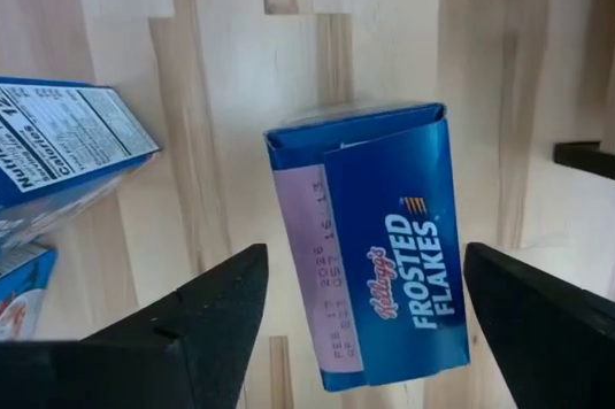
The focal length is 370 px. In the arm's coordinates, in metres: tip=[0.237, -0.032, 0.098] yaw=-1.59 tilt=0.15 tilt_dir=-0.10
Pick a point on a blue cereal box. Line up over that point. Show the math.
Blue cereal box: at (361, 167)
Where the gripper would land: (375, 264)
Error right in the picture ≈ -0.007 m
Error up in the picture ≈ 0.031 m
Picture right, in the arm's axes = (cos(yaw), sin(yaw)) = (cos(-1.59), sin(-1.59)) = (-0.019, -1.000)
Picture up, in the arm's axes = (-sin(yaw), cos(yaw)) = (1.000, -0.019)
Move = error right × picture right + error up × picture up = -0.007 × (-0.019, -1.000) + 0.031 × (1.000, -0.019) = (0.031, 0.006) m
Target = tip + move = (0.237, -0.032) + (0.031, 0.006) = (0.268, -0.026) m
Distance to move = √(0.031² + 0.006²) = 0.032 m
Lined up to begin with (within 0.02 m)? 0.032 ≥ 0.02, so no
